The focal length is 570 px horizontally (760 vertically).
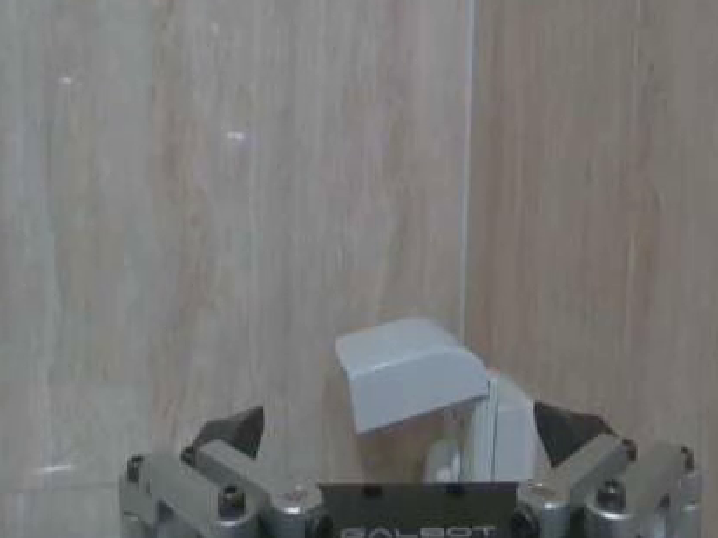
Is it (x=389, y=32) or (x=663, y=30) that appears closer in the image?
(x=663, y=30)

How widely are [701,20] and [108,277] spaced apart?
1.420 feet

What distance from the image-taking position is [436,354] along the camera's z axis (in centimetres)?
42.1

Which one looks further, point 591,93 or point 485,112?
point 485,112

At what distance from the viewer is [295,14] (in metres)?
0.483

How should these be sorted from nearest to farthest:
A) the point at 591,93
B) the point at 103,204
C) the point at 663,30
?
the point at 663,30 → the point at 591,93 → the point at 103,204

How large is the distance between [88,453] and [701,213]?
448 mm

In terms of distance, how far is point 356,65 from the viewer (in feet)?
1.612

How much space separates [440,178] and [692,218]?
227 millimetres

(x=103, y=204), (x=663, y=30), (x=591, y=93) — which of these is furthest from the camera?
(x=103, y=204)

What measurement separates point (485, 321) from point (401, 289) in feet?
0.271

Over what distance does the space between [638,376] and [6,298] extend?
0.462 metres

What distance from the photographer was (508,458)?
436 mm

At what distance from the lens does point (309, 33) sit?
0.485m

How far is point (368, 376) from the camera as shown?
1.344 ft

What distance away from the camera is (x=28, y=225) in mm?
448

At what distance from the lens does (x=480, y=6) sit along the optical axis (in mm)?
510

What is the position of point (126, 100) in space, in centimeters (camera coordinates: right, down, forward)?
(-18.7, -10.3, 46.1)

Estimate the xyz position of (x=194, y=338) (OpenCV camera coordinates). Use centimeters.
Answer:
(-13.2, 4.2, 46.5)

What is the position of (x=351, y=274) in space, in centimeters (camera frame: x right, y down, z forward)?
(-0.5, 0.3, 48.7)

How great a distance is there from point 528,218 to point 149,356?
32.9 cm

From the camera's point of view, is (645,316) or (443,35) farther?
(443,35)

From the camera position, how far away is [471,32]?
0.508m
